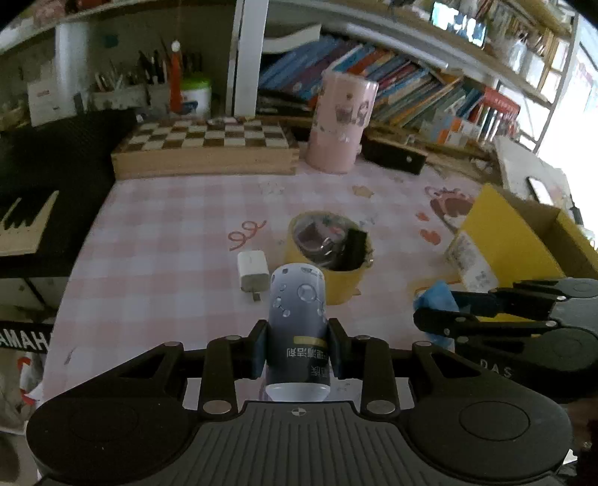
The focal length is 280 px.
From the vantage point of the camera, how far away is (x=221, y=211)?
13.22 inches

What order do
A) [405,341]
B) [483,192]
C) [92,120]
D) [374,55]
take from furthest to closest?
[374,55] → [92,120] → [483,192] → [405,341]

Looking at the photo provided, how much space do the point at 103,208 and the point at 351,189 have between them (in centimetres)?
36.7

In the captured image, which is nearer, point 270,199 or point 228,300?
point 228,300

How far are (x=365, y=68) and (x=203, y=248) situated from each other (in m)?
0.540

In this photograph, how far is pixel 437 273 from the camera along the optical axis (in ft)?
1.045

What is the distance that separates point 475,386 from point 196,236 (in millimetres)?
295

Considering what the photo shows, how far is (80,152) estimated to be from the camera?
12.47 inches

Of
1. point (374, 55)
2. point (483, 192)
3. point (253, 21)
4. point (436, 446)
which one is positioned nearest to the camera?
point (436, 446)

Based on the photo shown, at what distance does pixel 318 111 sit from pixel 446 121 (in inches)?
16.61

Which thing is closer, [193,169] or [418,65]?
[193,169]

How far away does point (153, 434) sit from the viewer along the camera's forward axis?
0.151 feet

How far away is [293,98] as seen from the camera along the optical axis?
529mm

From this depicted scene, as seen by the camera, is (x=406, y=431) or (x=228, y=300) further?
(x=228, y=300)

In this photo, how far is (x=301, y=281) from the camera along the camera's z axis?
14.7cm

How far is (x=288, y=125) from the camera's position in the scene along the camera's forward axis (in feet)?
1.514

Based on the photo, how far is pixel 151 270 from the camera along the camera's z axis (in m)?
0.255

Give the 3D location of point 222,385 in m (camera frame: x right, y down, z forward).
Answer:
(-0.022, 0.036, 0.070)

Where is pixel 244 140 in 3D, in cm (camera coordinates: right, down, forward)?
(-8.5, -17.7, 39.1)

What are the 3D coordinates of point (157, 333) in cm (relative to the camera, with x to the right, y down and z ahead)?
(-12.2, 6.5, 20.9)

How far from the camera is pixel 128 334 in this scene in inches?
7.94

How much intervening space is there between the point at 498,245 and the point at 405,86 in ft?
1.662

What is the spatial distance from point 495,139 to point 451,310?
66.2cm
